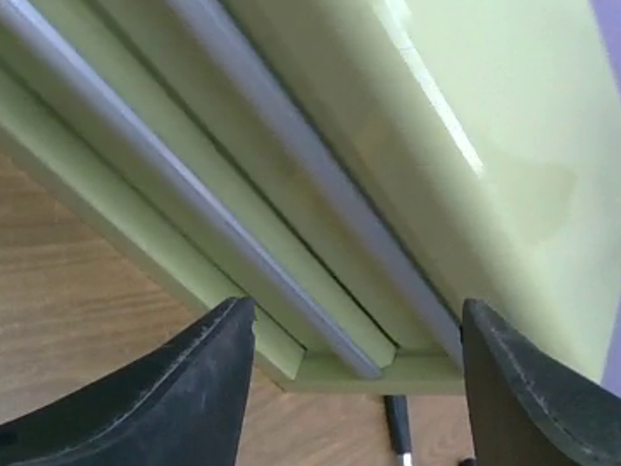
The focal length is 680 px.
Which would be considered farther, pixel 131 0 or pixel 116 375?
pixel 131 0

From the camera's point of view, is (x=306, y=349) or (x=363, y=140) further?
(x=306, y=349)

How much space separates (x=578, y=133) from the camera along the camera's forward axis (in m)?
0.28

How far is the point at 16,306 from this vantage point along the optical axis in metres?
0.28

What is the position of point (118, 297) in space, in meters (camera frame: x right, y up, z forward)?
(-0.087, -0.030, 0.321)

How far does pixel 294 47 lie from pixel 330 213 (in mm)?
88

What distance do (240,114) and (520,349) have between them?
0.504 ft

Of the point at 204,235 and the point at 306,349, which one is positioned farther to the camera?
the point at 306,349

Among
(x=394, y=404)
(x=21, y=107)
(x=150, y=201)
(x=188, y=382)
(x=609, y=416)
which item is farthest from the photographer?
(x=394, y=404)

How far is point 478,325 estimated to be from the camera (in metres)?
0.12

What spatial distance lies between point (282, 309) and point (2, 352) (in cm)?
12.8

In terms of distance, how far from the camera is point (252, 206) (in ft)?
0.92

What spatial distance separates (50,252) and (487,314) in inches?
8.75

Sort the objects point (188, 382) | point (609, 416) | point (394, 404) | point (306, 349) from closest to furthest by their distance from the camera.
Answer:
point (609, 416) < point (188, 382) < point (306, 349) < point (394, 404)

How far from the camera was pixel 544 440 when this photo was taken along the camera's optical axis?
73 mm

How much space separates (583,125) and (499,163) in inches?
3.45

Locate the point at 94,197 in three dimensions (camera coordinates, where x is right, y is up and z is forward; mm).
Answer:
(-91, 15, 296)

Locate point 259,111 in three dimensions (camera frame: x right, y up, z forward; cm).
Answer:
(-1.6, 3.9, 21.7)

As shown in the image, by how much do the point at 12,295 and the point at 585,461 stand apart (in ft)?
0.87

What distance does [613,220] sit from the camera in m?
0.32

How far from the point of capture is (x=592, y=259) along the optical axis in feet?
0.96

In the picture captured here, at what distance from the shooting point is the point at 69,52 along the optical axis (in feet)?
0.75

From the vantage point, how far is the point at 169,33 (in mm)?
217
